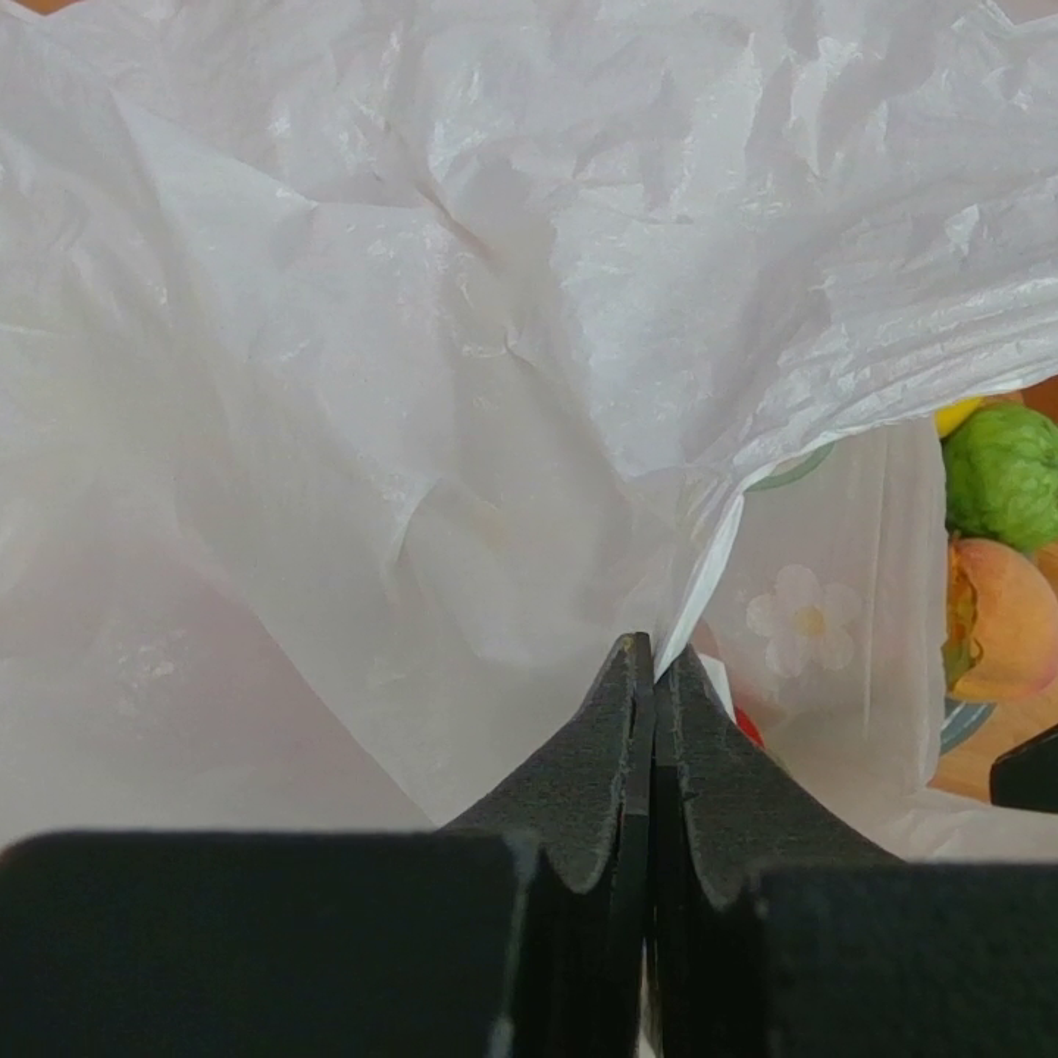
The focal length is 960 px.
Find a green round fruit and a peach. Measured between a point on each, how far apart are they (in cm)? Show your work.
Green round fruit: pixel (1010, 473), depth ≈ 43.7 cm
Peach: pixel (1007, 622), depth ≈ 41.3 cm
Offset in the image plane ≈ 6.7 cm
Depth offset = 43.7 - 41.3 = 2.4 cm
Total distance = √(offset in the image plane² + depth offset²) = √(6.7² + 2.4²) = 7.1 cm
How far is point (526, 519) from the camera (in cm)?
18.3
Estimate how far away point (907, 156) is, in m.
0.179
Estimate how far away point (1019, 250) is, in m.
0.160
